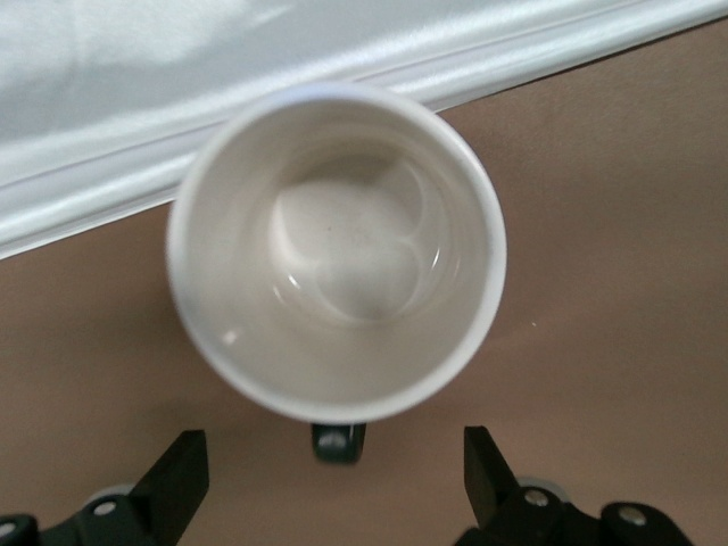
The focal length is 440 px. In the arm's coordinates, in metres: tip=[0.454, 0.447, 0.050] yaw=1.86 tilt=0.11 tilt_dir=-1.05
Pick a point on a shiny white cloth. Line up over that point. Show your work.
Shiny white cloth: pixel (115, 88)
Going straight down, the gripper lands at: (337, 435)
Offset right in the image: about -0.101 m
Offset up in the image: about 0.138 m
Image right, in the arm's axes = (cos(yaw), sin(yaw)) = (cos(1.86), sin(1.86)) = (-0.285, 0.958)
Image up, in the arm's axes = (-sin(yaw), cos(yaw)) = (-0.958, -0.285)
Move = offset right * image right + offset up * image up = -0.101 * (-0.285, 0.958) + 0.138 * (-0.958, -0.285) = (-0.103, -0.136) m
Target = tip + move = (0.454, 0.447) + (-0.103, -0.136) = (0.351, 0.311) m
Distance to move = sqrt((-0.103)^2 + (-0.136)^2) = 0.171 m
Lined up before moving (within 0.02 m)? 0.171 >= 0.02, so no
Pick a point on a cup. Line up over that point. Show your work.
Cup: pixel (337, 232)
Going straight down, the gripper lands at: (337, 435)
Offset right in the image: about -0.005 m
Offset up in the image: about 0.074 m
Image right, in the arm's axes = (cos(yaw), sin(yaw)) = (cos(1.86), sin(1.86)) = (-0.285, 0.958)
Image up, in the arm's axes = (-sin(yaw), cos(yaw)) = (-0.958, -0.285)
Move = offset right * image right + offset up * image up = -0.005 * (-0.285, 0.958) + 0.074 * (-0.958, -0.285) = (-0.069, -0.026) m
Target = tip + move = (0.454, 0.447) + (-0.069, -0.026) = (0.385, 0.421) m
Distance to move = sqrt((-0.069)^2 + (-0.026)^2) = 0.074 m
Lined up before moving (within 0.02 m)? 0.074 >= 0.02, so no
